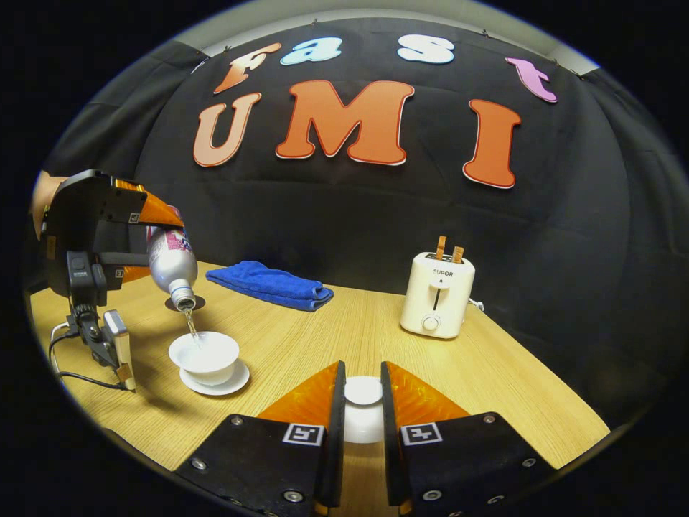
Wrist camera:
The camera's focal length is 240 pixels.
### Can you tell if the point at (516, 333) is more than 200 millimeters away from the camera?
yes

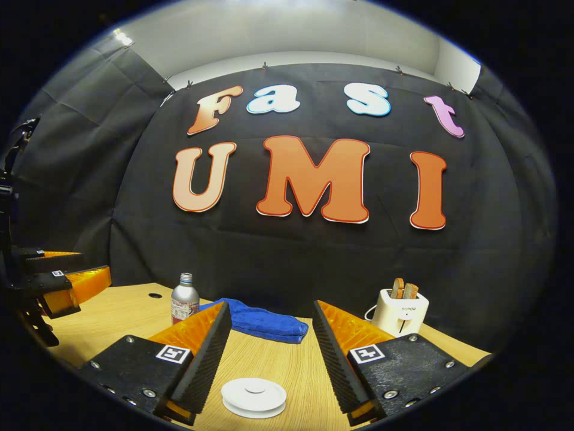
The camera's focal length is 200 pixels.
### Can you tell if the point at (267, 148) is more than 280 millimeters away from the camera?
yes

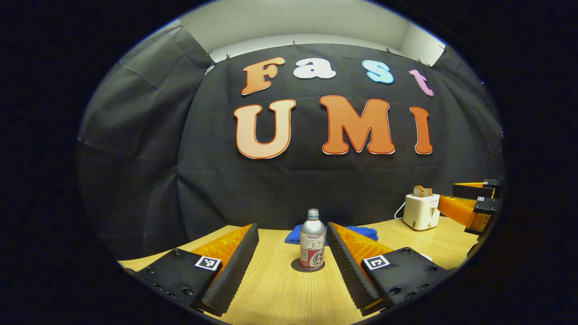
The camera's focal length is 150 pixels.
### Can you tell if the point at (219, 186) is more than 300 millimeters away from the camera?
yes

